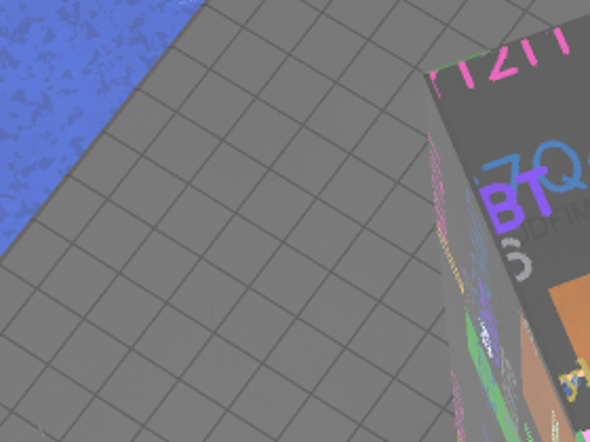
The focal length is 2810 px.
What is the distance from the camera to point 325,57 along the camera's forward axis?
0.645 metres

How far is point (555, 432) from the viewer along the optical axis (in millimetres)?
406

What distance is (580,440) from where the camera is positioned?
0.384 m

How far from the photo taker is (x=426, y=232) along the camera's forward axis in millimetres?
625
